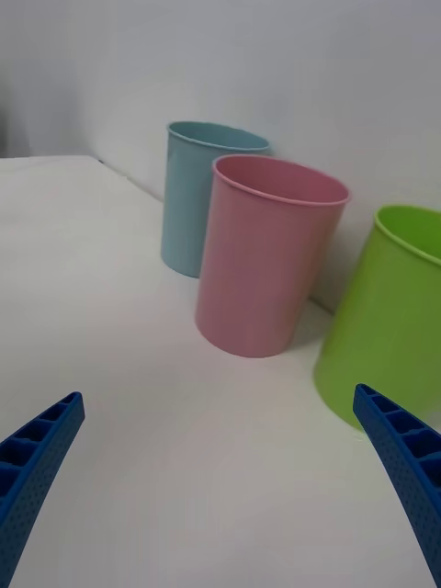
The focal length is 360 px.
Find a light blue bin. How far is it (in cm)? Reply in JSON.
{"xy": [190, 153], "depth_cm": 50.8}
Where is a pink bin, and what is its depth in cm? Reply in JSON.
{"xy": [265, 240], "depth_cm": 38.5}
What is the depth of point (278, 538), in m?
0.307
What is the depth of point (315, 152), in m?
0.545
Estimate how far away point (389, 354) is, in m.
0.357
